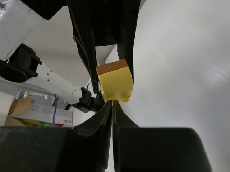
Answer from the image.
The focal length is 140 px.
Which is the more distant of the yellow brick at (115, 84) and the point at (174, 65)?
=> Measured from the camera, the farther of the yellow brick at (115, 84) and the point at (174, 65) is the point at (174, 65).
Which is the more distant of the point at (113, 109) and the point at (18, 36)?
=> Measured from the camera, the farther of the point at (113, 109) and the point at (18, 36) is the point at (18, 36).
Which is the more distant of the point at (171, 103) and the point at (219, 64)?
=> Measured from the camera, the farther of the point at (171, 103) and the point at (219, 64) is the point at (171, 103).
